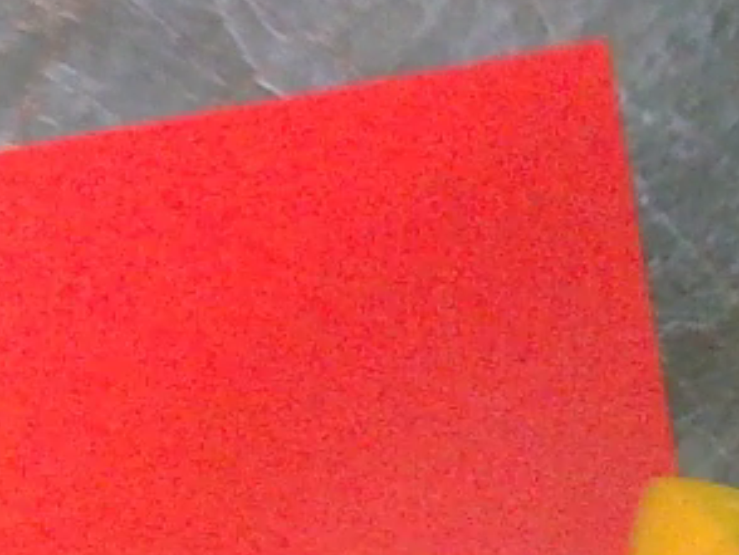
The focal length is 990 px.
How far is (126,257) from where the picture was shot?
0.422 feet

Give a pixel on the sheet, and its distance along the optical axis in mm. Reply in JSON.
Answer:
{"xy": [162, 393], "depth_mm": 133}

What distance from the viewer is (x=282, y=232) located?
12.0 cm

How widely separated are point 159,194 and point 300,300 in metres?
0.023

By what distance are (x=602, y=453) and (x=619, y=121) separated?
0.037 m

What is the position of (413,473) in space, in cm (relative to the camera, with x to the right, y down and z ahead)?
(0.5, 2.3, 12.4)

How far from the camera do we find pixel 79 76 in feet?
0.411

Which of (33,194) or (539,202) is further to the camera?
(33,194)

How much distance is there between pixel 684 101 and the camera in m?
0.103

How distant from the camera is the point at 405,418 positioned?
12.2cm

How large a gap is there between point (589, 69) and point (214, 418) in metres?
0.065

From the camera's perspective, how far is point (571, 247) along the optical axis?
110 millimetres

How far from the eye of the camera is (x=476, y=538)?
124 millimetres

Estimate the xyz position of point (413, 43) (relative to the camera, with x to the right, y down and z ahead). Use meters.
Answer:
(0.005, -0.026, 0.110)

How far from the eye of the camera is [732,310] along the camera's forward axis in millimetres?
107

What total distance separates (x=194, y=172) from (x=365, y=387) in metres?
0.034

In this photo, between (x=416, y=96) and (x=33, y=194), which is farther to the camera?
(x=33, y=194)
